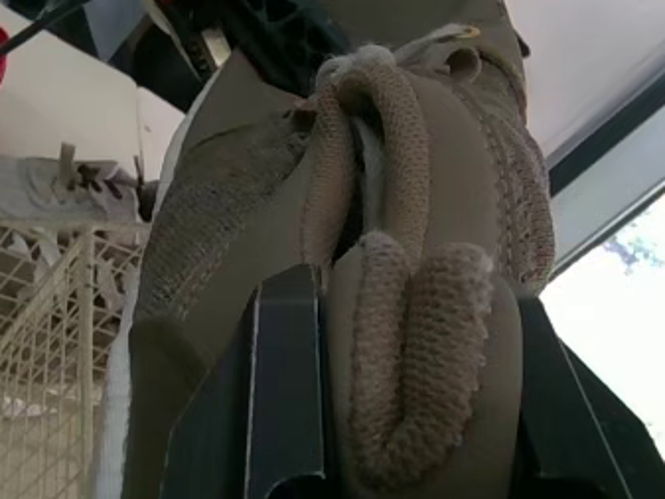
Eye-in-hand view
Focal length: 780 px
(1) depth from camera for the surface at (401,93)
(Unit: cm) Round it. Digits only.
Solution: 11
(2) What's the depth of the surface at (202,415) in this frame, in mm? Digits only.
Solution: 64
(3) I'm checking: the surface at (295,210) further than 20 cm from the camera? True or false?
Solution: false
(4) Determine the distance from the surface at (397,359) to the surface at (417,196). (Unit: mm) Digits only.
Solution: 25
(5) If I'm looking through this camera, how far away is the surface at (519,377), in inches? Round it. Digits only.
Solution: 3
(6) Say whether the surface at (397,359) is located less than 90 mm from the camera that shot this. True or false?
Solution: true
